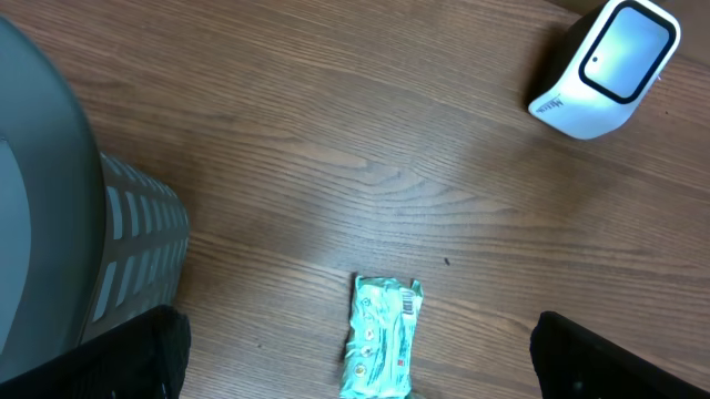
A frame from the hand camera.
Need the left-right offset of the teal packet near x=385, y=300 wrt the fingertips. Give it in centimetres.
right: 3.0

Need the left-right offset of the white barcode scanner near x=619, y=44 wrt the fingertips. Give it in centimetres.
right: 26.3

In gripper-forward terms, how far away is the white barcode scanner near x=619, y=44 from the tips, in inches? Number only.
12.5

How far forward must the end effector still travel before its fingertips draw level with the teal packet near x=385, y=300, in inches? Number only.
8.5

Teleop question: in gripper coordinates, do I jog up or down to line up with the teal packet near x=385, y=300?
down

